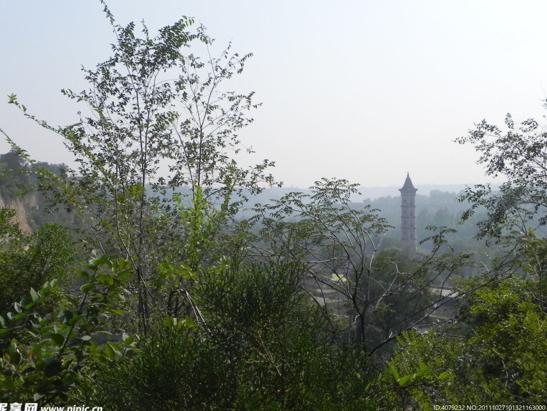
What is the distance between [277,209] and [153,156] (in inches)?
69.7

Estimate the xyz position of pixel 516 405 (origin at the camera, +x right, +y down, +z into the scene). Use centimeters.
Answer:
(116, 95, 212)

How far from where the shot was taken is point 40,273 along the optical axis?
3890 mm

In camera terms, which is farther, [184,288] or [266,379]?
[184,288]

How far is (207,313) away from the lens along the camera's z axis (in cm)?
166

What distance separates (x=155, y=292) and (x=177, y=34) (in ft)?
9.63

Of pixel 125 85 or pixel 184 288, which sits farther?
pixel 125 85

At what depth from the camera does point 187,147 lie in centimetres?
542

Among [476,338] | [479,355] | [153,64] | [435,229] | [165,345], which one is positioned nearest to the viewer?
[165,345]

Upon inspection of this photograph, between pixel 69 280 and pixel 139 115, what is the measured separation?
2.00m

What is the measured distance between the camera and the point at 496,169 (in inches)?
282

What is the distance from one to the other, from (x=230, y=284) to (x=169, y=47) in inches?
160

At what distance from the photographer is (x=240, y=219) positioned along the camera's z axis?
623 centimetres

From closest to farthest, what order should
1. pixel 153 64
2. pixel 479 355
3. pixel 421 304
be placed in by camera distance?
pixel 479 355, pixel 153 64, pixel 421 304

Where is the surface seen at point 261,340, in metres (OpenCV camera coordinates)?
(-0.04, 0.48, 1.58)

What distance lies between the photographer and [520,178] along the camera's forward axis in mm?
6949

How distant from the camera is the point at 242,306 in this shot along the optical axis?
162 cm

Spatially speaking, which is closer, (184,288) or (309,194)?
(184,288)

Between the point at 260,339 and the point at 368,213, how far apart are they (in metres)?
4.90

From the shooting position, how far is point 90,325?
5.78 ft

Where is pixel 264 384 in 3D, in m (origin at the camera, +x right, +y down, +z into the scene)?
(-0.03, 0.60, 1.49)

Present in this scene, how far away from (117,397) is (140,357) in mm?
139

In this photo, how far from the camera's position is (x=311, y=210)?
596 cm
